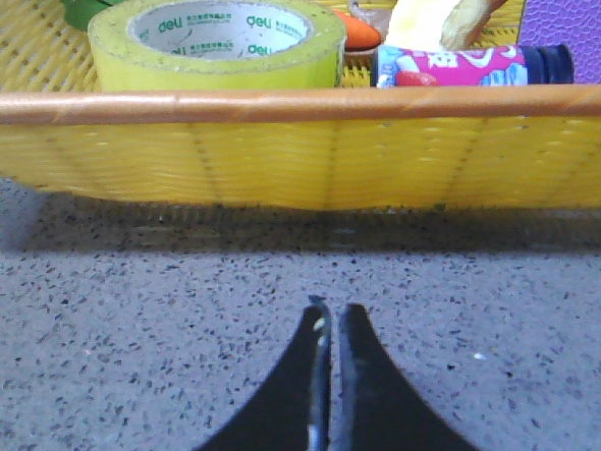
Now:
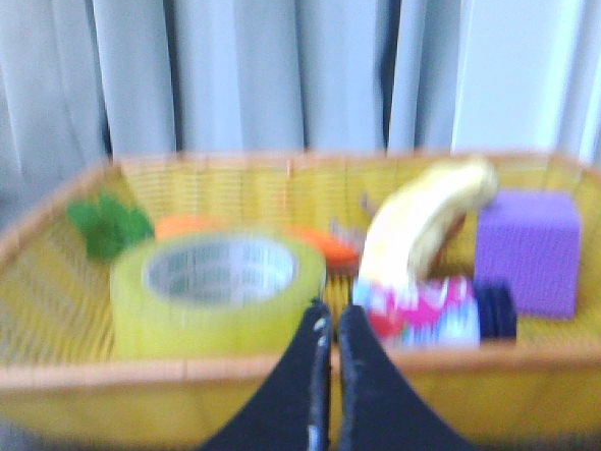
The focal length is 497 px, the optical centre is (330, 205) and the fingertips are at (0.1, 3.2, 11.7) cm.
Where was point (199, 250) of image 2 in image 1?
[194, 11]
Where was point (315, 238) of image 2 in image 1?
[332, 9]
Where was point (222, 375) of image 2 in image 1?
[222, 104]
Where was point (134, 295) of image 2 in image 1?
[118, 42]
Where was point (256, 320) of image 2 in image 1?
[264, 68]
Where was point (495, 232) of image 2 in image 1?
out of view
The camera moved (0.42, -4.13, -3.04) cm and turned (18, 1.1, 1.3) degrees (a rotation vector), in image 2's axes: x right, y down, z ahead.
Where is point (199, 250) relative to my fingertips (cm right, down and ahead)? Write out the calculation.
In image 1: (194, 11)
Lens distortion: small
With the camera's turn undone = (194, 11) rotated by (-18, -1.1, -1.3) degrees = (191, 179)
Shift in y = 179 - 250 = -71 px
Pixels from centre = 179 - 205 = -26 px
Depth = (focal length · move down - pixels from centre · move ahead) / shift = (497 · (-4.13) - (-26) · (-3.04)) / (-71) = (-2052.61 - 79.04) / (-71) = -2131.65 / (-71) = 30.0 cm
Right of the camera = (x - centre x) · depth / focal length = (199 - 330) · 30.0 / 497 = -7.9 cm
Down from the camera = (y - centre y) · depth / focal length = (250 - 205) · 30.0 / 497 = 2.7 cm
From the fingertips = (right, down, depth) - fingertips = (-7.9, 2.7, 30.0) - (0.1, 3.2, 11.7) = (-8.0, -0.5, 18.3) cm
Between the fingers? no
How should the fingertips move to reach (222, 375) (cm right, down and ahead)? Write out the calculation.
In image 1: (222, 104)
Lens distortion: small
With the camera's turn undone = (222, 104) rotated by (-18, -1.1, -1.3) degrees = (213, 264)
Shift in y = 264 - 375 = -111 px
Pixels from centre = 264 - 205 = 59 px
Depth = (focal length · move down - pixels from centre · move ahead) / shift = (497 · (-4.13) - 59 · (-3.04)) / (-111) = (-2052.61 - (-179.36)) / (-111) = -1873.25 / (-111) = 16.9 cm
Right of the camera = (x - centre x) · depth / focal length = (222 - 330) · 16.9 / 497 = -3.7 cm
Down from the camera = (y - centre y) · depth / focal length = (375 - 205) · 16.9 / 497 = 5.8 cm
From the fingertips = (right, down, depth) - fingertips = (-3.7, 5.8, 16.9) - (0.1, 3.2, 11.7) = (-3.8, 2.6, 5.2) cm
Between the fingers? no
